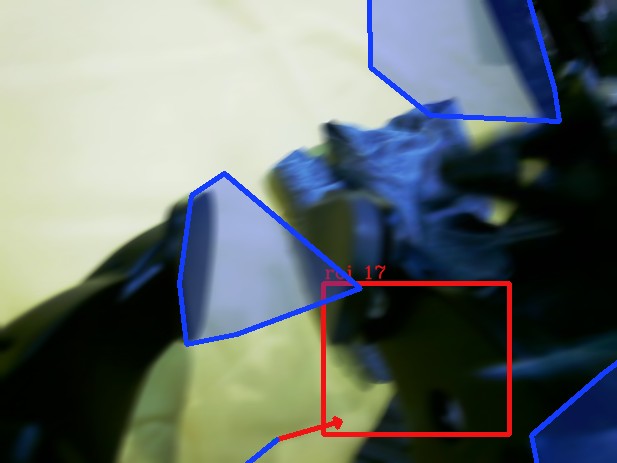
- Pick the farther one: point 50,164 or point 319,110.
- point 319,110
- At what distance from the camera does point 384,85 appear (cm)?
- about 39 cm
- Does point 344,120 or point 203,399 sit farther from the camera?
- point 344,120
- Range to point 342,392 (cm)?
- about 25 cm
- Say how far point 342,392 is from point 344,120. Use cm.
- about 23 cm
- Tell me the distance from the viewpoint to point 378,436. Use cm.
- about 26 cm
